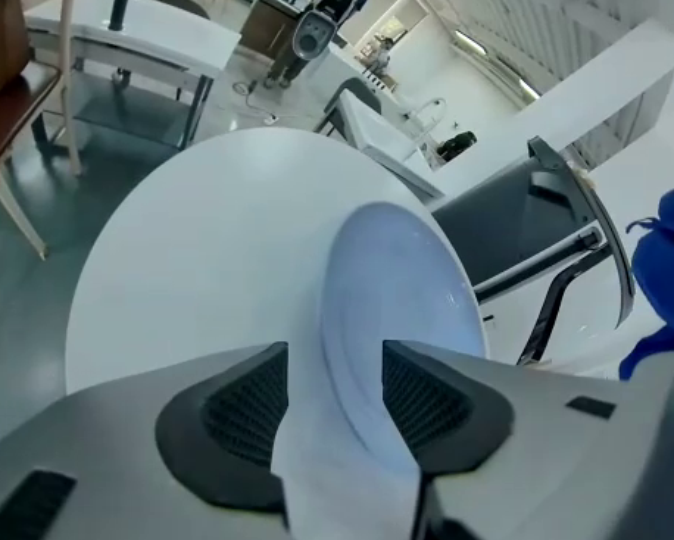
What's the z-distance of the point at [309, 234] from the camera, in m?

about 0.190 m

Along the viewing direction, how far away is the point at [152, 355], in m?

about 0.098 m

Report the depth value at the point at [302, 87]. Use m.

about 2.191 m

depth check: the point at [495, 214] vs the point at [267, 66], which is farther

the point at [267, 66]

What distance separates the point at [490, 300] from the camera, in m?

about 0.664 m

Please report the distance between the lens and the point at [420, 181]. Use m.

about 1.046 m

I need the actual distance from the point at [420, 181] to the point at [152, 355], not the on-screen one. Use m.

about 1.195 m

